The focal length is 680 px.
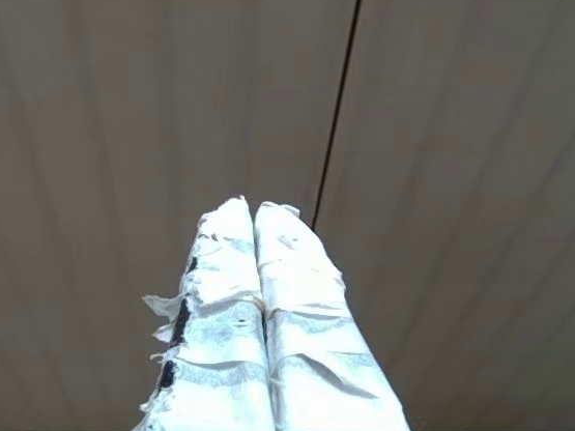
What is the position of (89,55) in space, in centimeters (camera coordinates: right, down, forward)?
(-10.8, -8.6, 35.8)

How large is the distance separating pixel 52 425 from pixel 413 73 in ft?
2.088

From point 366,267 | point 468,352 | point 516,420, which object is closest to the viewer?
point 366,267

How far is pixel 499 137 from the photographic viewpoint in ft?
1.426

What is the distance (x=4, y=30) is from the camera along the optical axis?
339 millimetres

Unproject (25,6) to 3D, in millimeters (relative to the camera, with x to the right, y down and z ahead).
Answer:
(-133, -105, 330)

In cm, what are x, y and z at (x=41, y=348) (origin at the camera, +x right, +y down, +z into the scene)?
(-24.1, 13.0, 62.2)

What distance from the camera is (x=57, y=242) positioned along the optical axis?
0.489 metres

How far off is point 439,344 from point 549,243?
6.73 inches

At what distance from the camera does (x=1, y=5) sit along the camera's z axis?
329mm

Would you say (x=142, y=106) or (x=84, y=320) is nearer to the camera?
(x=142, y=106)

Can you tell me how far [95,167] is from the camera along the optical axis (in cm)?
42.6

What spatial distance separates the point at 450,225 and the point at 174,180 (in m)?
0.203

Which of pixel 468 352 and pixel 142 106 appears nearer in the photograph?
pixel 142 106

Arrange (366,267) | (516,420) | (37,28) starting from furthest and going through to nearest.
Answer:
(516,420), (366,267), (37,28)

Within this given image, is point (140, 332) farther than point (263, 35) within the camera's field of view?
Yes

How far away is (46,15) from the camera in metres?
0.336

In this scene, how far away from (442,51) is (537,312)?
0.320 m

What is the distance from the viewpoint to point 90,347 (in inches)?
24.70

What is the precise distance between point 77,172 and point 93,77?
0.276 ft

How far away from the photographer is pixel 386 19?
35.9cm

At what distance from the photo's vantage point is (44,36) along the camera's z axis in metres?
0.345

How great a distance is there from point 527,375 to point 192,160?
0.470 metres
